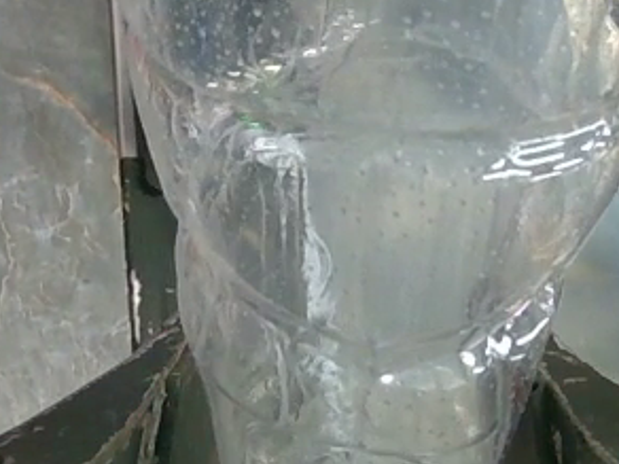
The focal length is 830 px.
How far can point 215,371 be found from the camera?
0.114 meters

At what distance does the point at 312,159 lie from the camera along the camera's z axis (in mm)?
93

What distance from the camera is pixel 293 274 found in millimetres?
101

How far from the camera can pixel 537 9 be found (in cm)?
8.6

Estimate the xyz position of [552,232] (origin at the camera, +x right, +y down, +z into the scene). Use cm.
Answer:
(3.0, 0.0, 10.0)

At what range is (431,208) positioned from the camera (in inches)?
3.73

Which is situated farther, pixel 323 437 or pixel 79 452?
pixel 323 437

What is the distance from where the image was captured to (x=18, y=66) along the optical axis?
1.730 feet

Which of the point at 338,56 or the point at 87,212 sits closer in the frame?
the point at 338,56

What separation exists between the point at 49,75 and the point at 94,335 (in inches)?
6.91

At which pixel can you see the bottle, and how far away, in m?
(380, 215), 0.095 m

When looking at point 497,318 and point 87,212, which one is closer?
point 497,318

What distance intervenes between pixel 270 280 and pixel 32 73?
47.1cm

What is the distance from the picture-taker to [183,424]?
3.90 inches

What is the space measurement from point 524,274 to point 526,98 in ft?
0.080

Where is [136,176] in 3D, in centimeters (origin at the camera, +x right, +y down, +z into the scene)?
(-10.8, -3.5, 53.0)

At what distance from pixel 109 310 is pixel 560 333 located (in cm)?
34.6

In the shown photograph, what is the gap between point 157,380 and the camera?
0.334 ft
